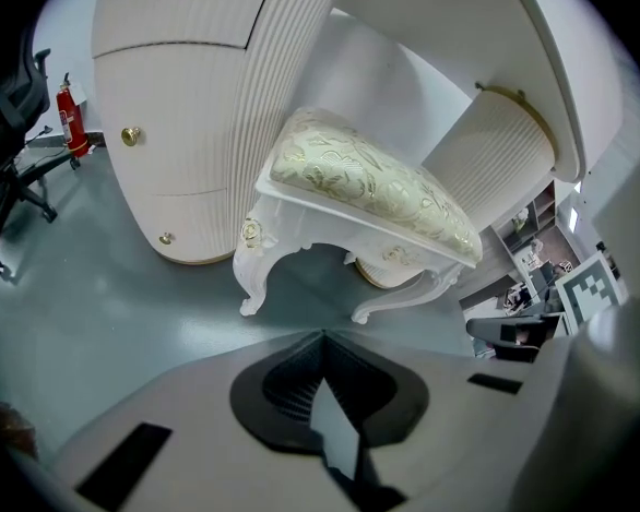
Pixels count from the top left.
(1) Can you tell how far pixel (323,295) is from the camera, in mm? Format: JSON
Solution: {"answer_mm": 540}
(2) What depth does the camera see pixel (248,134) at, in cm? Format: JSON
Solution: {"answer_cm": 19.3}
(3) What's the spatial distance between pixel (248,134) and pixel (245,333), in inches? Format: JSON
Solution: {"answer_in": 16.9}
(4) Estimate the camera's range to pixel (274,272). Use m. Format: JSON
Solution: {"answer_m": 0.505}
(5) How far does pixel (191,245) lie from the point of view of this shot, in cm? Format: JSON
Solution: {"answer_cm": 29.8}
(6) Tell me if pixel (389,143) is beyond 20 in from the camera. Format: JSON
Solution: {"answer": true}
